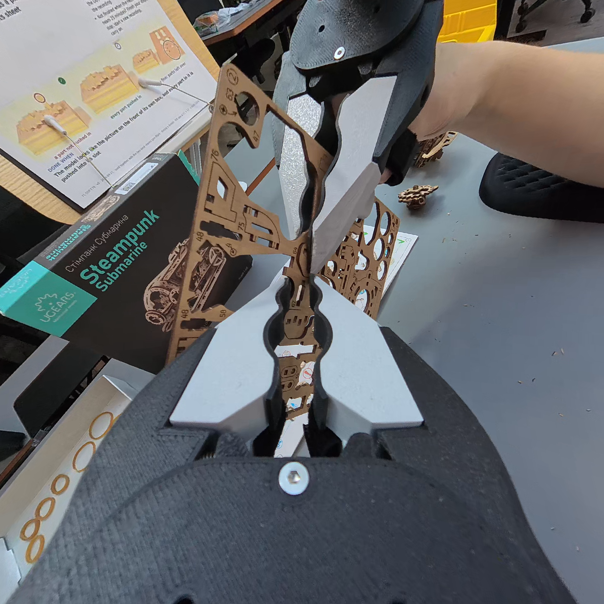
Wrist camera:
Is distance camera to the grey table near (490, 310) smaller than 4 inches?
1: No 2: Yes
1
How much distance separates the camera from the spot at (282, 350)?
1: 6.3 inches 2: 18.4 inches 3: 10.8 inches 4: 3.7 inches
3
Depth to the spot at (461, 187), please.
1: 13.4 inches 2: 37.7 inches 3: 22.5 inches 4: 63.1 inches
1
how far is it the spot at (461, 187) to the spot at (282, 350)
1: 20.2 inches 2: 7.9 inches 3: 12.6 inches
3
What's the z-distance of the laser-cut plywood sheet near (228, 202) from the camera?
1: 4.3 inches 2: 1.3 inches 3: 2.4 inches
1
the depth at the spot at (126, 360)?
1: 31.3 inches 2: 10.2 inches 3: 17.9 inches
2
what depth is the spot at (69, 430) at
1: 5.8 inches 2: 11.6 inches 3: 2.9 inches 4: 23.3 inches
2
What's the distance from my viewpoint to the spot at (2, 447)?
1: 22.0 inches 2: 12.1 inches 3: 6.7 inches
2
